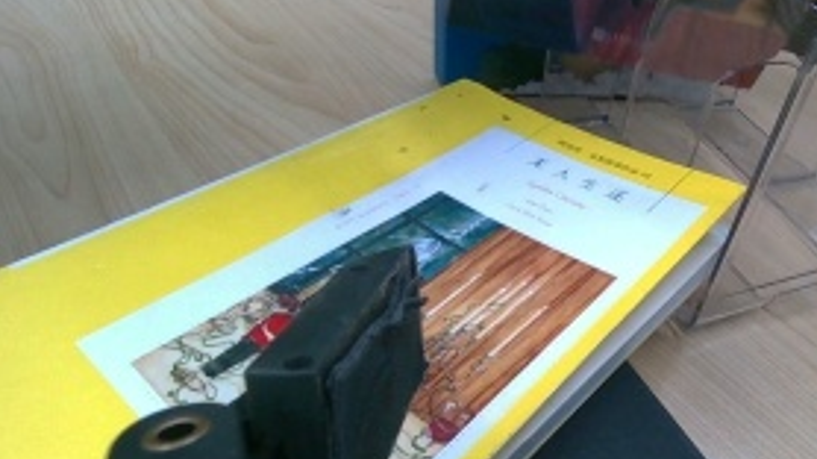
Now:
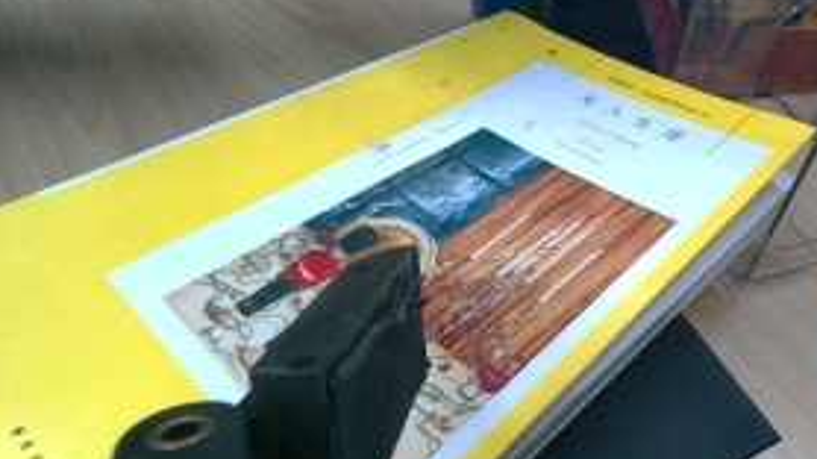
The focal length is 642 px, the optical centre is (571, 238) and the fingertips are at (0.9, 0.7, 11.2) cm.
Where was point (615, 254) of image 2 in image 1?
[559, 310]
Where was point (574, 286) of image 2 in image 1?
[521, 341]
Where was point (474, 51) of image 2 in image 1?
[433, 118]
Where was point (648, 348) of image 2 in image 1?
[597, 392]
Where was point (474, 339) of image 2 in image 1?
[427, 393]
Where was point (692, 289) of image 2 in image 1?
[639, 335]
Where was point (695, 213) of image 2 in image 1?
[633, 269]
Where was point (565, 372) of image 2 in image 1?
[513, 420]
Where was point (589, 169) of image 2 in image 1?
[538, 229]
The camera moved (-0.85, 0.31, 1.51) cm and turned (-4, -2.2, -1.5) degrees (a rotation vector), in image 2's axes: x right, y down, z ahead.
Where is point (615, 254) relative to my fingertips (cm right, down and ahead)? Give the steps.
In image 1: (559, 310)
Lens distortion: small
With the camera's turn undone = (559, 310) rotated by (4, 2.2, 1.5) degrees = (582, 265)
Parallax in x = 582 − 615 = -33 px
Pixels from centre = 582 − 571 = 11 px
Depth = (focal length × move right − pixels from centre × move ahead) / parallax = (642 × (-0.85) − 11 × 1.51) / (-33) = (-545.7 − 16.61) / (-33) = -562.31 / (-33) = 17.0 cm
Right of the camera = (x − centre x) × depth / focal length = (615 − 571) × 17.0 / 642 = 1.2 cm
Down from the camera = (y − centre y) × depth / focal length = (254 − 238) × 17.0 / 642 = 0.4 cm
From the fingertips = (right, down, depth) − fingertips = (1.2, 0.4, 17.0) − (0.9, 0.7, 11.2) = (0.3, -0.3, 5.8) cm
Between the fingers? no
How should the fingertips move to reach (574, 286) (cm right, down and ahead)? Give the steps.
In image 1: (521, 341)
Lens distortion: small
With the camera's turn undone = (521, 341) rotated by (4, 2.2, 1.5) degrees = (544, 294)
Parallax in x = 544 − 574 = -30 px
Pixels from centre = 544 − 571 = -27 px
Depth = (focal length × move right − pixels from centre × move ahead) / parallax = (642 × (-0.85) − (-27) × 1.51) / (-30) = (-545.7 − (-40.77)) / (-30) = -504.93 / (-30) = 16.8 cm
Right of the camera = (x − centre x) × depth / focal length = (574 − 571) × 16.8 / 642 = 0.1 cm
Down from the camera = (y − centre y) × depth / focal length = (286 − 238) × 16.8 / 642 = 1.3 cm
From the fingertips = (right, down, depth) − fingertips = (0.1, 1.3, 16.8) − (0.9, 0.7, 11.2) = (-0.8, 0.6, 5.6) cm
Between the fingers? no
